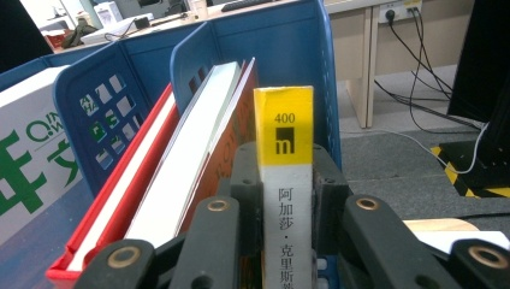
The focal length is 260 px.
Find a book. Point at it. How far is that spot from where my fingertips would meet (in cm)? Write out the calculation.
Where the fingertips would meet: pixel (275, 160), depth ≈ 11.2 cm
Book: pixel (284, 104), depth ≈ 7.4 cm
Ahead = object depth - fingertip depth = 7.4 - 11.2 = -3.8 cm
Right of the fingertips ≈ 0.0 cm
Down from the fingertips ≈ -1.8 cm
Distance = √(ahead² + right² + down²) = √((-3.8)² + 0.0² + (-1.8)²) = 4.2 cm
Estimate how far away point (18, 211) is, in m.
0.180
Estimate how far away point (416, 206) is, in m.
1.098
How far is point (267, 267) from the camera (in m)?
0.084
